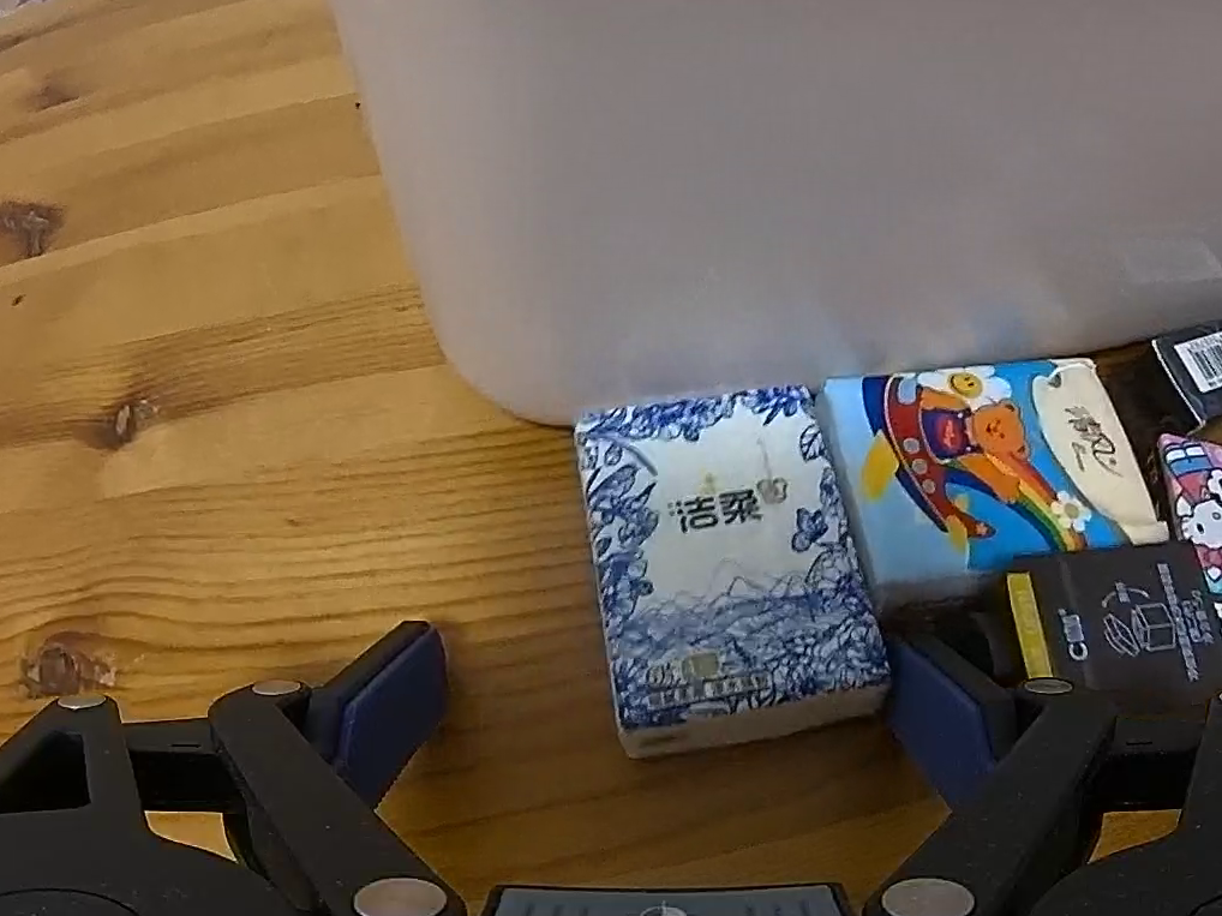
Prompt: Pushing the blue-and-white tissue pack @ <737, 612> over toward the Hello Kitty pack @ <1210, 498>: right or left, camera view?
A: left B: right
Response: B

Prompt: The arm must reach the blue-and-white tissue pack @ <737, 612>, starting from the Hello Kitty pack @ <1210, 498>; which direction across the image is that, right or left?
A: left B: right
Response: A

